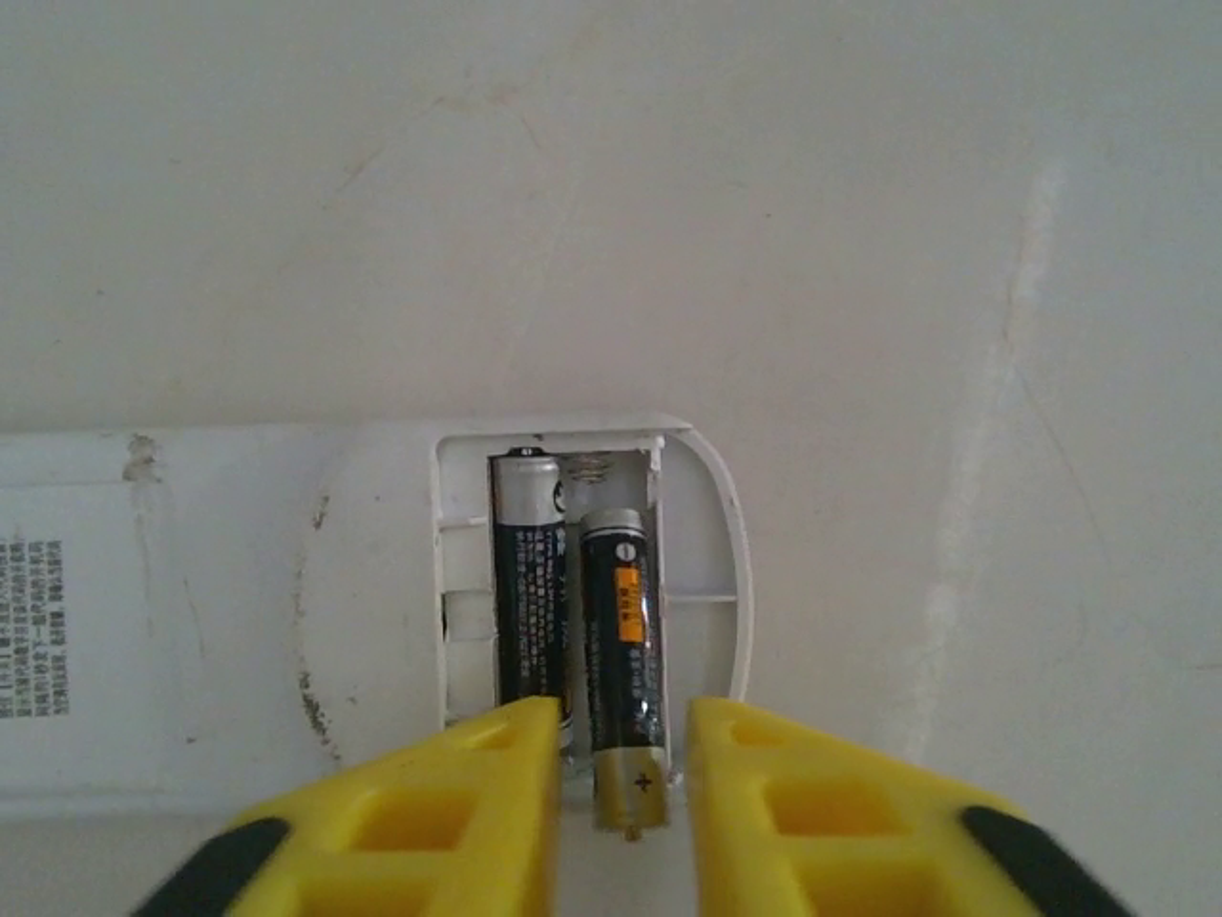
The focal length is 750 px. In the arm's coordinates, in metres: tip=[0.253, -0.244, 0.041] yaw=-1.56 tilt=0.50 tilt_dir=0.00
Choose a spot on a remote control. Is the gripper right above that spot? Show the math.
Remote control: at (231, 614)
Going straight down, the gripper lands at: (624, 730)
Error right in the image ≈ -0.052 m
Error up in the image ≈ 0.015 m
Image right, in the arm's axes = (cos(yaw), sin(yaw)) = (cos(-1.56), sin(-1.56)) = (0.011, -1.000)
Image up, in the arm's axes = (-sin(yaw), cos(yaw)) = (1.000, 0.011)
Move = error right × image right + error up × image up = -0.052 × (0.011, -1.000) + 0.015 × (1.000, 0.011) = (0.014, 0.052) m
Target = tip + move = (0.253, -0.244) + (0.014, 0.052) = (0.267, -0.192) m
Distance to move = √(0.014² + 0.052²) = 0.054 m
Lined up (within 0.02 m)? 0.054 ≥ 0.02, so no
